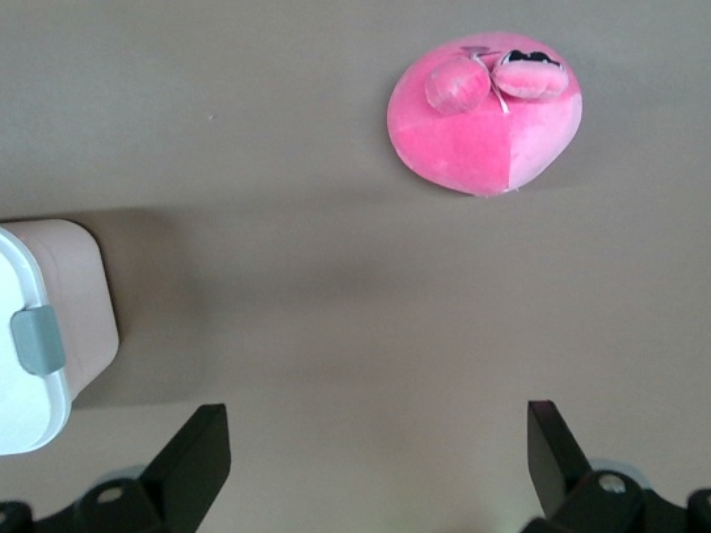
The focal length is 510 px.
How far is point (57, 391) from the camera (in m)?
0.49
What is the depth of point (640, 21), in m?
0.54
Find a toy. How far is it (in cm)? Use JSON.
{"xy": [483, 112], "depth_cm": 41.9}
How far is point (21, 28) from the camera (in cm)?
56.2
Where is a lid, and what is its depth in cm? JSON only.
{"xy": [29, 390], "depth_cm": 48.5}
